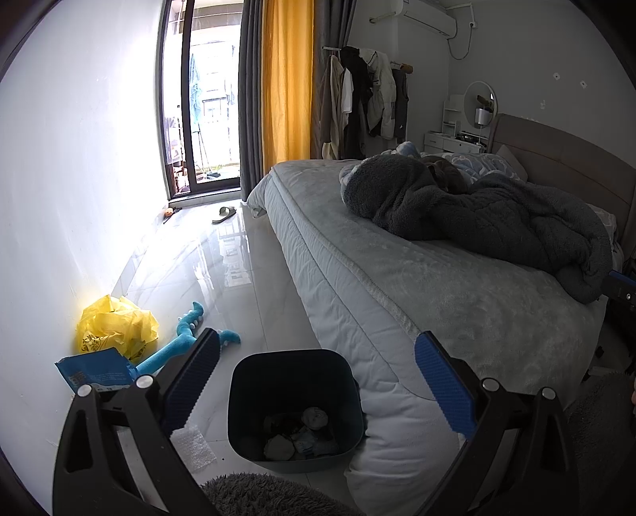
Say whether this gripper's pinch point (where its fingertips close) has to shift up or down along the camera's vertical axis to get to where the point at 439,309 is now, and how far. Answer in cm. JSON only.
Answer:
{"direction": "down", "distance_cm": 3.1}

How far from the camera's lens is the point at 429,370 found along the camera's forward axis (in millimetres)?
94

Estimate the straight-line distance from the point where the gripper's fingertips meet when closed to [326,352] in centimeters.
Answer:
34.7

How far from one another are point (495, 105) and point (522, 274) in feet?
7.591

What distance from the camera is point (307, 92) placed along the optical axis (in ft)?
5.427

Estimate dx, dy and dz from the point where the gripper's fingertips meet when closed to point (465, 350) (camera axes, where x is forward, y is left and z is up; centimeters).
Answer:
(11.9, -18.6, -7.4)

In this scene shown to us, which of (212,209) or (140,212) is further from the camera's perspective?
(212,209)

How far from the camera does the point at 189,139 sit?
181.1cm

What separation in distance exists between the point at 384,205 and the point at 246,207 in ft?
5.173

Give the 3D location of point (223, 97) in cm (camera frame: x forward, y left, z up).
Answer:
(173.1, 85.0, 152.0)

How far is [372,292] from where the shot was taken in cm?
38.2

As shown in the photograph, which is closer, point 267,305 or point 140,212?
point 267,305

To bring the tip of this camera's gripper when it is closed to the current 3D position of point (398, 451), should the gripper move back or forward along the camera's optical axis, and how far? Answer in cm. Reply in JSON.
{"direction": "forward", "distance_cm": 10.0}

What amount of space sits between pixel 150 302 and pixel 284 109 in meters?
1.653

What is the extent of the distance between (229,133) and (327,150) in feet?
3.115

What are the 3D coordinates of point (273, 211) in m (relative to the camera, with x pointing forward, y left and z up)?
(1.041, 0.186, 0.228)

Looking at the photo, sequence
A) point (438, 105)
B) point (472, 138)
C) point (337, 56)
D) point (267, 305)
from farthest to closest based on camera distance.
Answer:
point (438, 105) → point (472, 138) → point (337, 56) → point (267, 305)

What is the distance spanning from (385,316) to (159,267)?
1284 millimetres

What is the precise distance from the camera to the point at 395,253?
45.5cm

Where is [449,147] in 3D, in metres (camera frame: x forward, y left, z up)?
(1.999, -1.339, 1.166)

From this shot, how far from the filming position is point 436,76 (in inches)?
74.07

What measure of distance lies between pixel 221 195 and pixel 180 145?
2.160ft

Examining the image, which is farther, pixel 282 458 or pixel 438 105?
pixel 438 105

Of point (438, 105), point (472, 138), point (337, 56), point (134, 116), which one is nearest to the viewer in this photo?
point (134, 116)

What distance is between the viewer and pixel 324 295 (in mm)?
507

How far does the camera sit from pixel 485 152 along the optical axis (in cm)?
169.2

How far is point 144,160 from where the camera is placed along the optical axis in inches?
53.25
